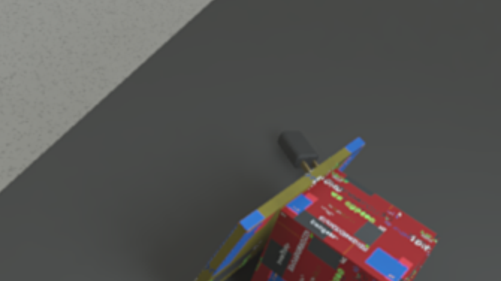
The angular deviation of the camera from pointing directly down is 57°.
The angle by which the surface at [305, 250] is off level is 90°.
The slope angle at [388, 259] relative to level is 0°.
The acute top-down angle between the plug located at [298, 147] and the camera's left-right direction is 66°.
